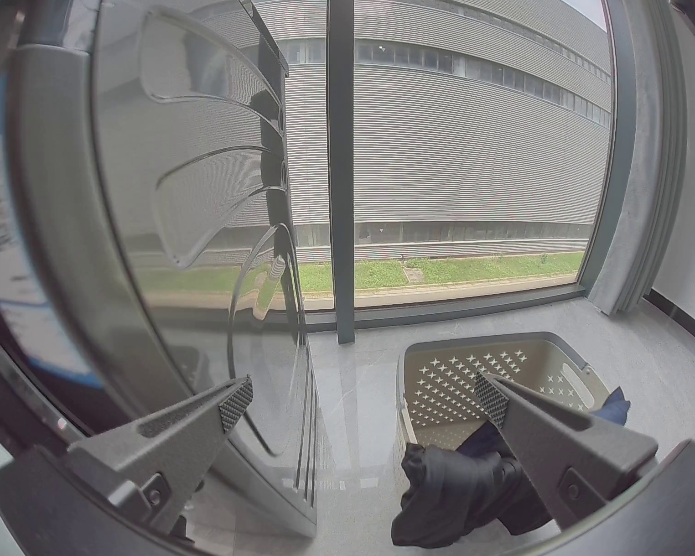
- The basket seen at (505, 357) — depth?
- About 44.6 centimetres.
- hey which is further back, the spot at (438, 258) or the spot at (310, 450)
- The spot at (438, 258).
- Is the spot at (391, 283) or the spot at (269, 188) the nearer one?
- The spot at (269, 188).
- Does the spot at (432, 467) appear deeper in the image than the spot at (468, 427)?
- No.
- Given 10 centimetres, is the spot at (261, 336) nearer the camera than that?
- No.
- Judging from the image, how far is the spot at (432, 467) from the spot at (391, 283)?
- About 81.0 centimetres.
